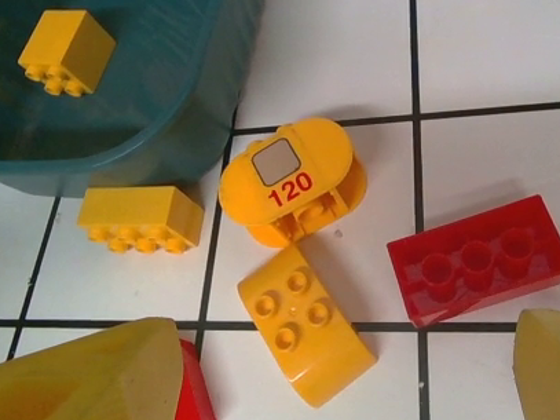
[request] If a sheet slid horizontally across the camera's lens and covered the flat red brick @ column 480, row 259 before the curved yellow brick @ column 306, row 324, which side did it come in from, left or right?
[reply] right
[request] A vertical line starts at the photo's centre and slides sideways. To reach a side edge without ever crossing the flat red brick @ column 480, row 259, which way should it slide, left or right?
[reply] left
[request] If the curved yellow brick @ column 306, row 324 were nudged slightly to the left from the camera's view, would the curved yellow brick @ column 306, row 324 and the yellow studded brick @ column 141, row 218 end up closer together or further apart?
[reply] closer together
[request] If the picture were flipped upside down, would the curved yellow brick @ column 306, row 324 be below the yellow studded brick @ column 141, row 218?
[reply] no
[request] Of the left or right border of the picture, which does the yellow studded brick @ column 141, row 218 sit away from?
[reply] right
